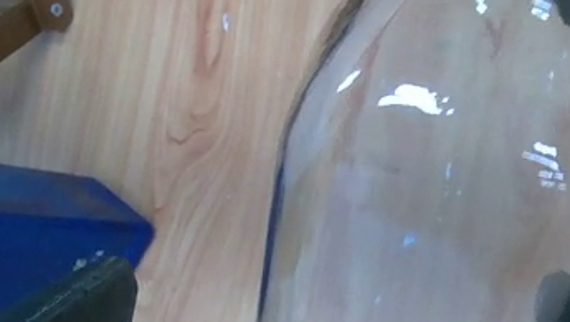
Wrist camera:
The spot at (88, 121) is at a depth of 44 centimeters.
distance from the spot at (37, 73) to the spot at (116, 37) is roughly 7 centimeters
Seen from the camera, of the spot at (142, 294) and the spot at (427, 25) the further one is the spot at (142, 294).
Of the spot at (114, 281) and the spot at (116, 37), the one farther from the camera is the spot at (116, 37).
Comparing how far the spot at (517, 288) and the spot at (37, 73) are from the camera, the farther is the spot at (37, 73).
